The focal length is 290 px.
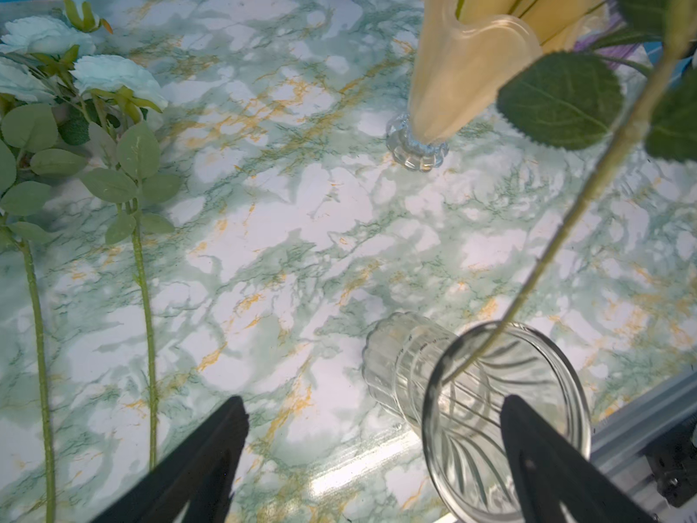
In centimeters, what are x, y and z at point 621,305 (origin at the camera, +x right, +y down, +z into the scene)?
(41.0, 6.2, 41.4)

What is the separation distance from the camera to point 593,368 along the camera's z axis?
0.393 m

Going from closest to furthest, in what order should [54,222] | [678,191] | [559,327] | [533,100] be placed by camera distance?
[533,100] → [54,222] → [559,327] → [678,191]

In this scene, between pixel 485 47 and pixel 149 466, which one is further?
pixel 149 466

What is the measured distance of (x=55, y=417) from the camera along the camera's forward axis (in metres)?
0.316

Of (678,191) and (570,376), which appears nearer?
(570,376)

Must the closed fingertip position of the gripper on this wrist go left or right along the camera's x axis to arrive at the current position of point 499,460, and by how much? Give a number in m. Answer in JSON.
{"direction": "right", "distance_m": 0.085}

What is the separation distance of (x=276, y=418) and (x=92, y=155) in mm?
354

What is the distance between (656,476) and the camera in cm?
37.9

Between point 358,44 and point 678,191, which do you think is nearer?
point 358,44

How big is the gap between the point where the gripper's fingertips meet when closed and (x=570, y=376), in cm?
14.4

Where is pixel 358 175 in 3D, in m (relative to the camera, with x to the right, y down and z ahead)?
(0.015, -0.110, 0.393)

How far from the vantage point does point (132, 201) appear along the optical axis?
0.334m

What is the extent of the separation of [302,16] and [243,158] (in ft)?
0.745

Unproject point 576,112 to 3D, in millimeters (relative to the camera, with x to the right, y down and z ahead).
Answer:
(81, -50, 96)

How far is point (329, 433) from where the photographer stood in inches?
13.48

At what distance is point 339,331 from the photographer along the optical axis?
0.361 metres

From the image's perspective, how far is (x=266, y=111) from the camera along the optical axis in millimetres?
389

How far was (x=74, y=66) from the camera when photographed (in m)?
0.327

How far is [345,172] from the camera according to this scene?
0.391 metres

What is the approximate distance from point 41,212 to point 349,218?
34.0 cm

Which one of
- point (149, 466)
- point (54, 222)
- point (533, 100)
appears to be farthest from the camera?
point (54, 222)

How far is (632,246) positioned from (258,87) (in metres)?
0.606

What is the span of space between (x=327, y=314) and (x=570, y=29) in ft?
1.133

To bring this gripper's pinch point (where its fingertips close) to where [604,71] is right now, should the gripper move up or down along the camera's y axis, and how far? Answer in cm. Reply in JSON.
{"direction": "up", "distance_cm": 10.7}

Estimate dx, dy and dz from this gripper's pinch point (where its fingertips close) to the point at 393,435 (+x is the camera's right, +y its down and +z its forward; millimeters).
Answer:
(48, 144, 253)

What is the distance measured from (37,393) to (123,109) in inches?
11.32
